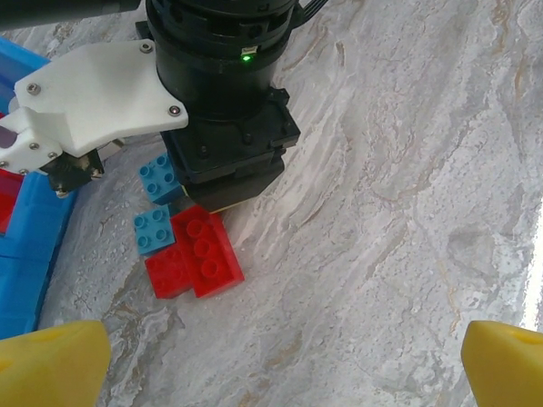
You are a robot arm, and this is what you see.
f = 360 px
Range to the surface at (530,46)? Give it in inches. Tell me briefly.
Answer: Looks like 9.9 inches.
How far is the surface at (15,121) from me, looking through this camera? Give it in inches. Tell me briefly.
Answer: About 5.9 inches from the camera.
between the surface at (514,92) and the surface at (156,124) which is further from camera
Tell me briefly.
Answer: The surface at (514,92).
Distance, the surface at (156,124) to the surface at (452,359)? Give it in inches. Answer in a sentence.
Answer: I get 8.6 inches.
